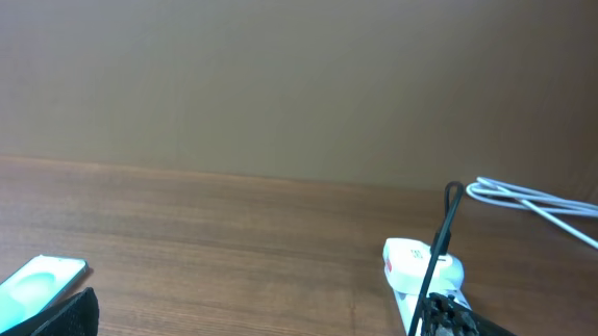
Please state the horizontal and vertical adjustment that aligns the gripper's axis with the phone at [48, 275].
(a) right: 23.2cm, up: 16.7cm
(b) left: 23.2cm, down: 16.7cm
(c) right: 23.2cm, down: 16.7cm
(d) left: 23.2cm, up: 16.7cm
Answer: b
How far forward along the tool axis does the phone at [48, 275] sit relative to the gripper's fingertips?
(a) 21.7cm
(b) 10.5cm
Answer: a
